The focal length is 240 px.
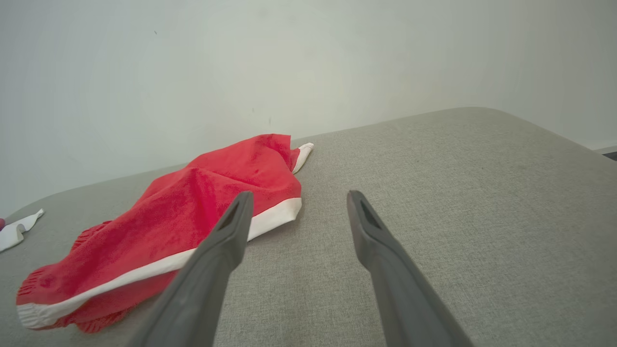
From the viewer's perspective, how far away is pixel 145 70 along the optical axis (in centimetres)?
51.2

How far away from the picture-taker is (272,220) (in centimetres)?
21.1

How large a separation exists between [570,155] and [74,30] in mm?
870

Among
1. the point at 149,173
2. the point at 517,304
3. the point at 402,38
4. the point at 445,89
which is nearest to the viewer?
the point at 517,304

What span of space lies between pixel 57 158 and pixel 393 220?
0.86m

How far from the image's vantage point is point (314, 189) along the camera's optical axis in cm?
27.8

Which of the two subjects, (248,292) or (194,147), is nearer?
(248,292)

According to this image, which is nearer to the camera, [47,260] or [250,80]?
[47,260]

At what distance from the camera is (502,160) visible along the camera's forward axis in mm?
266

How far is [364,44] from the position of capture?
49.8 cm

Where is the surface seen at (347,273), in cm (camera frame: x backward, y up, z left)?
(-18.5, -8.0, -3.1)

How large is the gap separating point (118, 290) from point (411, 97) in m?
0.61

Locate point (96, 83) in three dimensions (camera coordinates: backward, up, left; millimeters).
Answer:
(-522, 206, 486)

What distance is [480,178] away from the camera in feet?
0.81

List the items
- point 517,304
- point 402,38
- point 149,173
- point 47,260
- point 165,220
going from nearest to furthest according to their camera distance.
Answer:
point 517,304 < point 165,220 < point 47,260 < point 149,173 < point 402,38

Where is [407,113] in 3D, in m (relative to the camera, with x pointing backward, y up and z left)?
(-0.578, 0.145, -0.244)

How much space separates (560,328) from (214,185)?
272 mm

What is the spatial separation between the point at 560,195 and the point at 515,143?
111 mm

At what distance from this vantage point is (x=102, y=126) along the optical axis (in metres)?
0.57

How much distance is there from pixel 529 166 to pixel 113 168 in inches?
34.05

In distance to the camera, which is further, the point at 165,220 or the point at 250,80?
the point at 250,80

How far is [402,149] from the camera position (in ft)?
1.06

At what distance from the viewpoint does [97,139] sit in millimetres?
589
